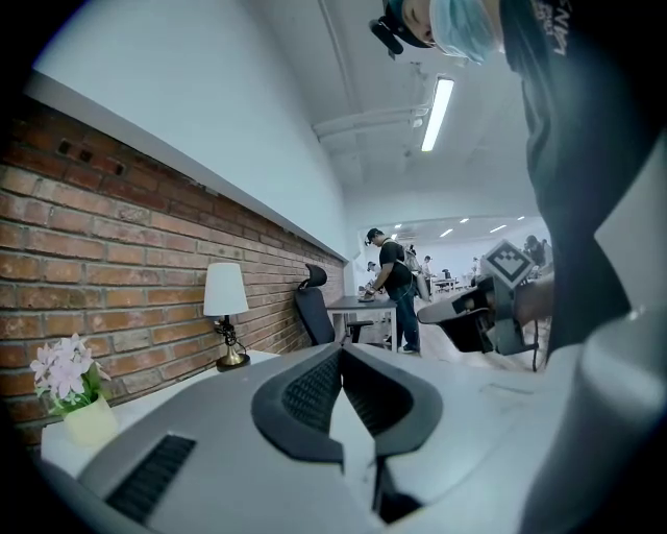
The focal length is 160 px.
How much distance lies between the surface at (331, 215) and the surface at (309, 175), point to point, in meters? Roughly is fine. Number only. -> 0.8
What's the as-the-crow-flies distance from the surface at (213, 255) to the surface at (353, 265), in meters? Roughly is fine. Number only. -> 2.7
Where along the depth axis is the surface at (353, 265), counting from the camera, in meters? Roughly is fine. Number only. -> 3.1
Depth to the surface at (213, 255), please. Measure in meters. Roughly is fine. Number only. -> 0.5
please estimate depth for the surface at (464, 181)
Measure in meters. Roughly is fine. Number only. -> 2.6
